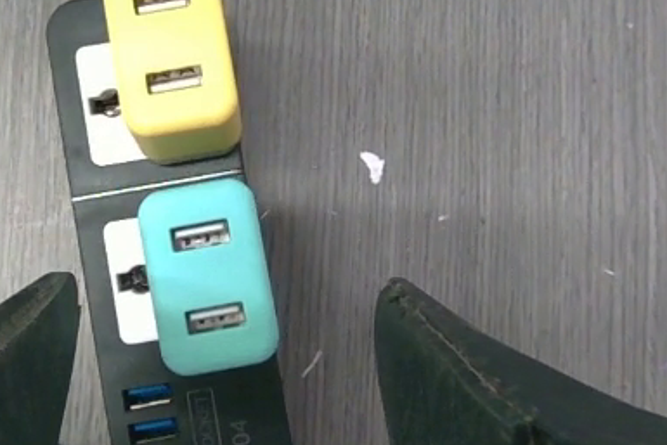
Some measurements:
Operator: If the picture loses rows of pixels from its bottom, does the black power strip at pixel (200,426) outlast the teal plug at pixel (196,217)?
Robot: No.
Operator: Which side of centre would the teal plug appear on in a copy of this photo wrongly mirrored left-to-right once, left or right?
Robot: Right.
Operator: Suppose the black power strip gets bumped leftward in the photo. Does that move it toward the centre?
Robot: No.
